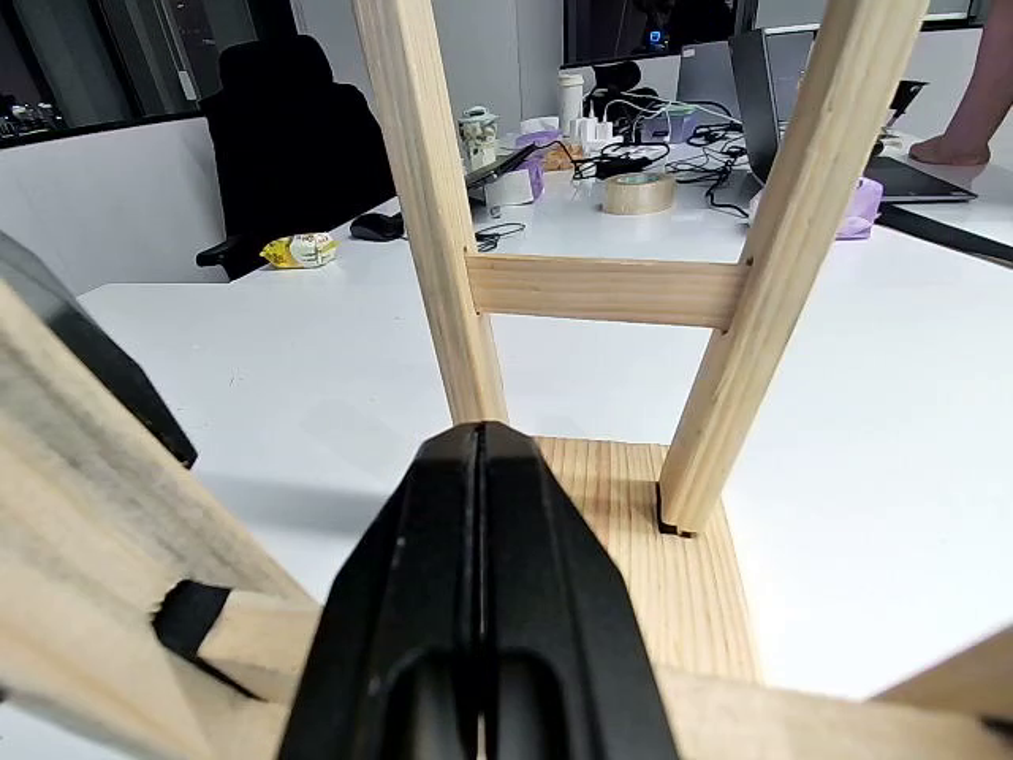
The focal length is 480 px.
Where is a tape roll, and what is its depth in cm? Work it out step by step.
Pixel: (630, 193)
Edges: (607, 193), (673, 193)
Size in the image = 673 - 607 = 66 px
Actual size ≈ 10.5 cm
Depth = focal length × actual size / size in the image = 480 × 10.5 / 66 = 76.4 cm
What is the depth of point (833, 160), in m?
0.143
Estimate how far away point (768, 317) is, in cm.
17.4
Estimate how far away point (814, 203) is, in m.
0.150
